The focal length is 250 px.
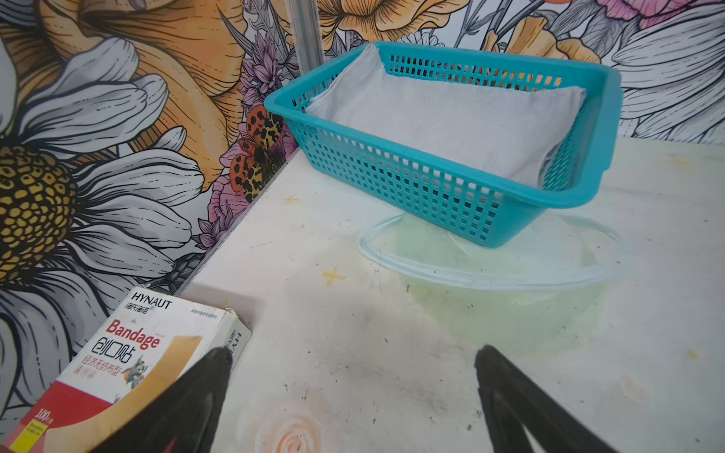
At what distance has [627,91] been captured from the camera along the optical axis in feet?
1.21

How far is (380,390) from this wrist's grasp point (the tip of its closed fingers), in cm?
13.3

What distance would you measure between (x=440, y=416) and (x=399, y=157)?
200mm

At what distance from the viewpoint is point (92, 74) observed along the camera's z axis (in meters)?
0.22

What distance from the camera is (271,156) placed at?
0.46 m

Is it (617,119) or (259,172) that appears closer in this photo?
(617,119)

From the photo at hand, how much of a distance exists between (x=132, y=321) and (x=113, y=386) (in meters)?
0.05

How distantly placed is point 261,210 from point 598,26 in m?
0.51

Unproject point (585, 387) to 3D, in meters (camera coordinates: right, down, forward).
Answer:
(0.173, 0.118, 0.189)

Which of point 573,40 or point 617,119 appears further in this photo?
point 573,40

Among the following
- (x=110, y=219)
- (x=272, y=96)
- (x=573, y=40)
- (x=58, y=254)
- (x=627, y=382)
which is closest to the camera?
(x=627, y=382)

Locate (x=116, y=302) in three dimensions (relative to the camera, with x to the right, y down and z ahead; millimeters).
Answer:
(-250, 83, 269)

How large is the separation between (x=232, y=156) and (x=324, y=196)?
0.15 metres

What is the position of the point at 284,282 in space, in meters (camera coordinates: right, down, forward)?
(-0.074, 0.065, 0.273)

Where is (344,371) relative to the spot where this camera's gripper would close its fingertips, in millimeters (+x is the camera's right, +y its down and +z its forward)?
(-7, 69, 118)

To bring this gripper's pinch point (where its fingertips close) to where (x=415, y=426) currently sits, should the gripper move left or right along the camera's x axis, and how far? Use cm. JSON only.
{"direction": "right", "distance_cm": 4.6}

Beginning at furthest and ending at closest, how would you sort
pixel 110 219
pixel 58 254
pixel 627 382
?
1. pixel 110 219
2. pixel 58 254
3. pixel 627 382

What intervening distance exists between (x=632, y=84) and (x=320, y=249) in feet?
1.61

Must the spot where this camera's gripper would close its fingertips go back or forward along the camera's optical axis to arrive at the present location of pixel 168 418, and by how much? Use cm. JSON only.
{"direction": "back", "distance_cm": 2.8}

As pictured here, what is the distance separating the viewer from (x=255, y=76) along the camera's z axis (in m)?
0.39

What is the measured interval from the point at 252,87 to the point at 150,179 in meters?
0.19

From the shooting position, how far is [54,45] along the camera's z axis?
194 mm

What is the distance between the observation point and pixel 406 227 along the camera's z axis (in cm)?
30.6

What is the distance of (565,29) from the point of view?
0.35 m

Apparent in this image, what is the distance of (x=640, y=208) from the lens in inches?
11.39

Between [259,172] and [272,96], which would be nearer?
[272,96]

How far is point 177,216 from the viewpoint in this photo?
0.32m
